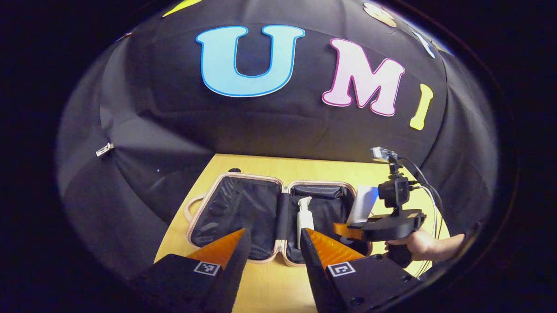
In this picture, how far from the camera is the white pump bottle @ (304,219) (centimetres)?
38.3 cm

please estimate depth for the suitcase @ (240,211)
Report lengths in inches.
15.4 in

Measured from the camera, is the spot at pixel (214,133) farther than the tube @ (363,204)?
Yep

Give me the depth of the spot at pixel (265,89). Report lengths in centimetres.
43.2 cm

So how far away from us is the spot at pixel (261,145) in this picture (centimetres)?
62.5 cm

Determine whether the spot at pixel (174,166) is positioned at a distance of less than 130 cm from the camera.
Yep

